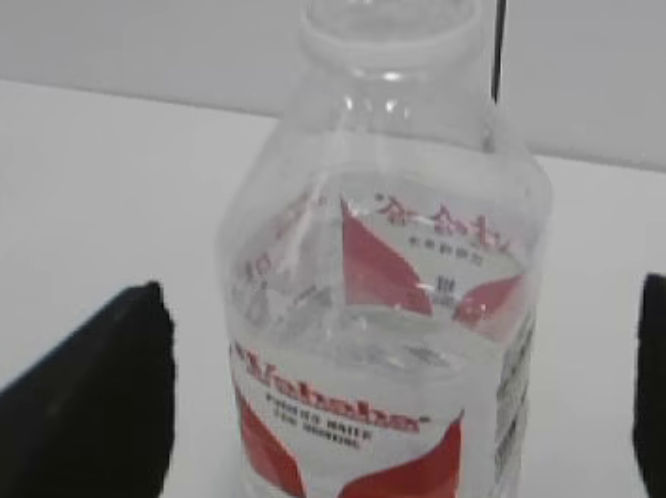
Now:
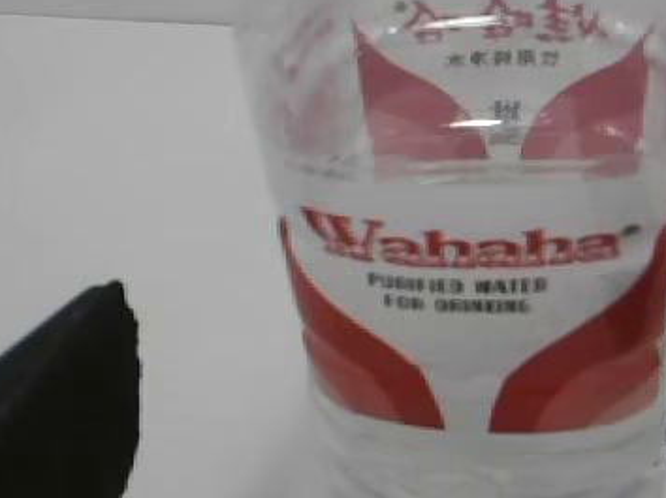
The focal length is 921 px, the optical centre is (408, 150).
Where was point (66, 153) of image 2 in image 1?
[35, 218]
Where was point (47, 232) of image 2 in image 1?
[19, 292]
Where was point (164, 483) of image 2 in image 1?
out of view
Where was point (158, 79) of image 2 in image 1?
[119, 152]
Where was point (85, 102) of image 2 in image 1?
[51, 169]
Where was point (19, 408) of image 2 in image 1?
on the gripper
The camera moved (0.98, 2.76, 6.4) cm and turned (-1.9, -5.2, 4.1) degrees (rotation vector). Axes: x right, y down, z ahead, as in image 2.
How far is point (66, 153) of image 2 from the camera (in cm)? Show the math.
Same point in image 1: (35, 218)
Lens distortion: small
Without the rotation = (35, 218) rotated by (1.9, 5.2, -4.1) degrees = (134, 208)
Disparity in x = 134 - 66 = 68 px
Pixels from centre = 134 - 408 = -274 px
Depth = (focal length * move right - pixels from centre * move ahead) / disparity = (921 * 0.98 - (-274) * 6.4) / 68 = (902.58 - (-1753.6)) / 68 = 2656.18 / 68 = 39.1 cm
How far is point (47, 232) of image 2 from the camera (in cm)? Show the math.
Same point in image 1: (19, 292)
Lens distortion: small
Without the rotation = (19, 292) rotated by (1.9, 5.2, -4.1) degrees = (125, 280)
Disparity in x = 125 - 47 = 78 px
Pixels from centre = 125 - 408 = -283 px
Depth = (focal length * move right - pixels from centre * move ahead) / disparity = (921 * 0.98 - (-283) * 6.4) / 78 = (902.58 - (-1811.2)) / 78 = 2713.78 / 78 = 34.8 cm
